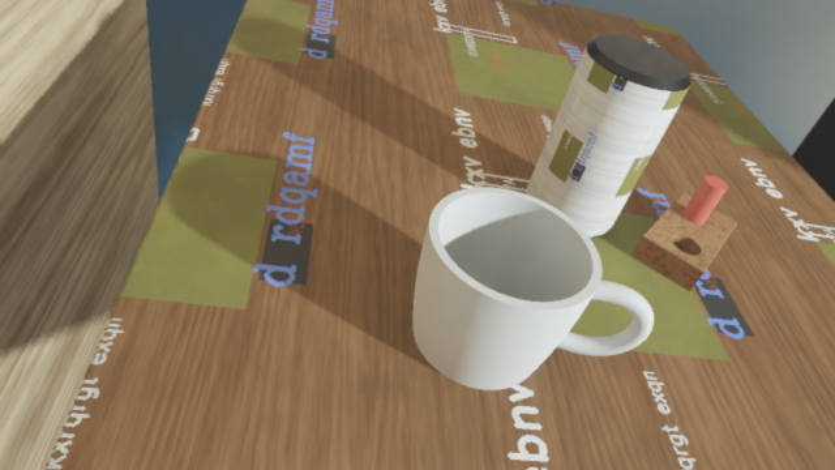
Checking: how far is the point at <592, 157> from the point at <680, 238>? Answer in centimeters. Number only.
9.9
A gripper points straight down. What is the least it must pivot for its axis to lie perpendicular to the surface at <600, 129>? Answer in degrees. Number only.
90
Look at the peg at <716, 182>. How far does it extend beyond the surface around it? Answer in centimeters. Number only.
3.2
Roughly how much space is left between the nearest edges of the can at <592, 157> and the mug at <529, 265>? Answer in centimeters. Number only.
7.7
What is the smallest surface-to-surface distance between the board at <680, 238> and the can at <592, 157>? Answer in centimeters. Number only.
2.2
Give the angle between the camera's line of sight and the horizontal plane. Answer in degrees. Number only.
39
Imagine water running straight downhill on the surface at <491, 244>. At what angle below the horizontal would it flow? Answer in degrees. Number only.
84
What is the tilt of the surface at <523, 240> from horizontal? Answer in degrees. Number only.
86
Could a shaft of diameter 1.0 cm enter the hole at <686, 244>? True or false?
True.
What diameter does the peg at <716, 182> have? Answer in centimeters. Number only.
1.6
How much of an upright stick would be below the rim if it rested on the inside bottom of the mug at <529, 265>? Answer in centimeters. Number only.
6.4
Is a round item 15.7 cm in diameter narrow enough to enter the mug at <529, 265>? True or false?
False.
